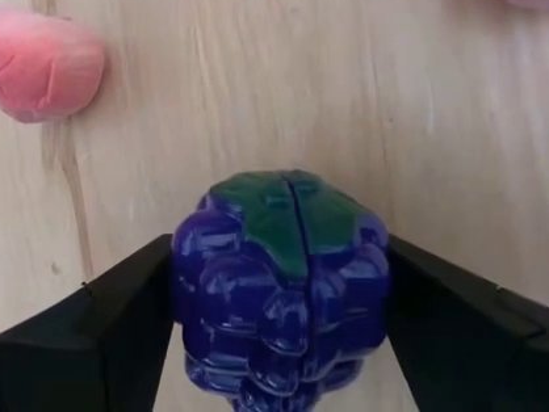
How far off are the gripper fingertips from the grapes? 1.2 inches
